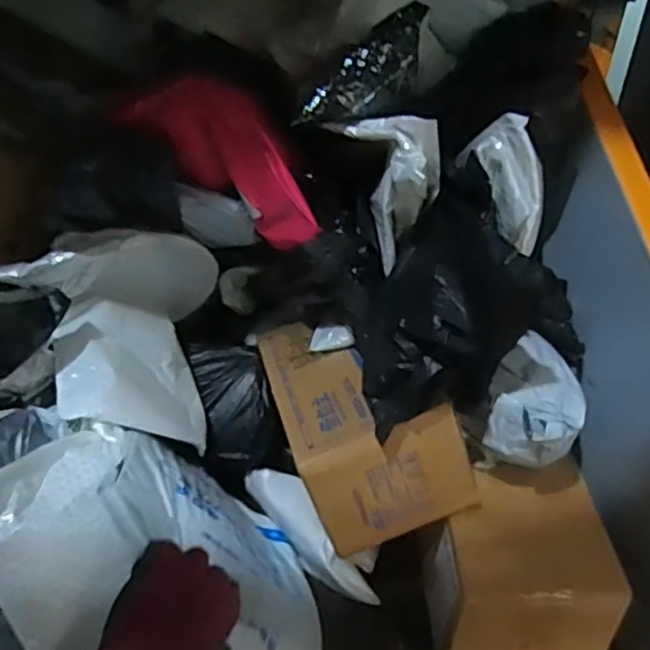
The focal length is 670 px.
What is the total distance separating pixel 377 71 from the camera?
1.789 ft

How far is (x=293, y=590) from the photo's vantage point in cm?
67.2

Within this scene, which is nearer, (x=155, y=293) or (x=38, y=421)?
(x=38, y=421)

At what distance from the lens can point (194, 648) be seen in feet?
1.548

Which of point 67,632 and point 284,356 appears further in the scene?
point 284,356

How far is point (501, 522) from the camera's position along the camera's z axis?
0.681 meters

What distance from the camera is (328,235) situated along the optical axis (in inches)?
25.87

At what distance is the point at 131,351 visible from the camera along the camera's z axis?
72.7 centimetres

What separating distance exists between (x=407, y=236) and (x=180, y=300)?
0.318 meters

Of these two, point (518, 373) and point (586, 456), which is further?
point (586, 456)

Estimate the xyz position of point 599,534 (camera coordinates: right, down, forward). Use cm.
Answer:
(27.1, 20.7, 66.4)

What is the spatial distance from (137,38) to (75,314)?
1.064ft

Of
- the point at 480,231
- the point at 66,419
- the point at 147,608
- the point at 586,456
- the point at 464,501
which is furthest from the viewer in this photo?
the point at 586,456

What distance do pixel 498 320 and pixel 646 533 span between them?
0.331m

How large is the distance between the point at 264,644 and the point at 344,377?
0.276 metres

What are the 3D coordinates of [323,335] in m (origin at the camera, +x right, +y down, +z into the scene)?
(-0.002, 0.012, 0.783)

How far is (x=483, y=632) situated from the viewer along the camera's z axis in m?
0.645

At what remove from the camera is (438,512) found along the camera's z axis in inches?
26.80

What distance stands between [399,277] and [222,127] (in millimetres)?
213

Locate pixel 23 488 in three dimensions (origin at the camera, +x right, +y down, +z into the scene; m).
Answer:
(-0.238, 0.129, 0.521)

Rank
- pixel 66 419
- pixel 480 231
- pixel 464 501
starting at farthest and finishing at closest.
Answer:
pixel 464 501 > pixel 66 419 > pixel 480 231

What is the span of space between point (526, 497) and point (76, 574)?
1.492ft

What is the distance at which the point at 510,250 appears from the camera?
54.8 centimetres
